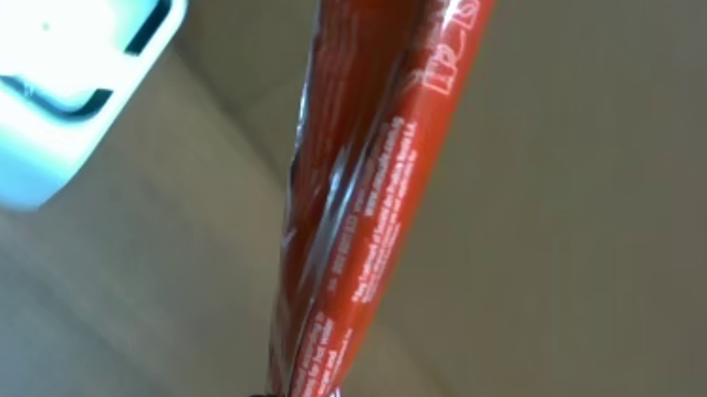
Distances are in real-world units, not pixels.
Pixel 42,295 and pixel 473,339 are 28.1 cm apart.
Measured from the camera, the farther of pixel 585,227 and pixel 679,31 is pixel 585,227.
Between pixel 101,178 and pixel 246,70, the distance is 11.0 cm.
Seen from the camera, pixel 42,295 lies at a depth of 28.6 cm.
